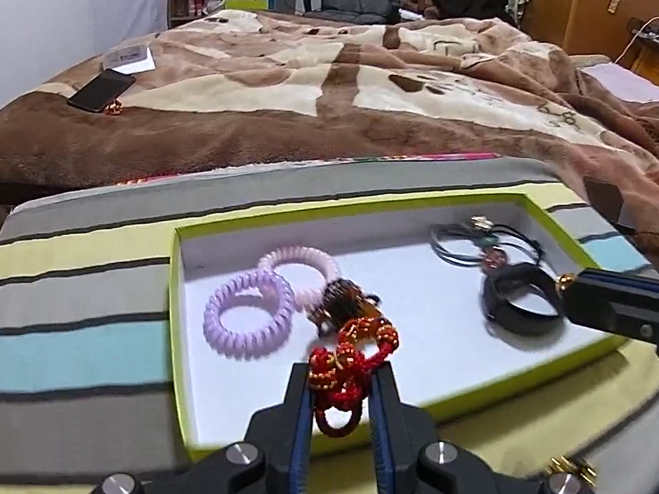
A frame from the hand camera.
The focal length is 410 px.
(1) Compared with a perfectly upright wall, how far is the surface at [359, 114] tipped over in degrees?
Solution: about 88°
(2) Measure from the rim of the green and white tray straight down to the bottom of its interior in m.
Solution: about 0.030m
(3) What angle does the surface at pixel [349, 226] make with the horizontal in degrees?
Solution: about 72°
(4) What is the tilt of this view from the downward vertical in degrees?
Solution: about 51°
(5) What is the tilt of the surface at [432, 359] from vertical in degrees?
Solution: about 88°
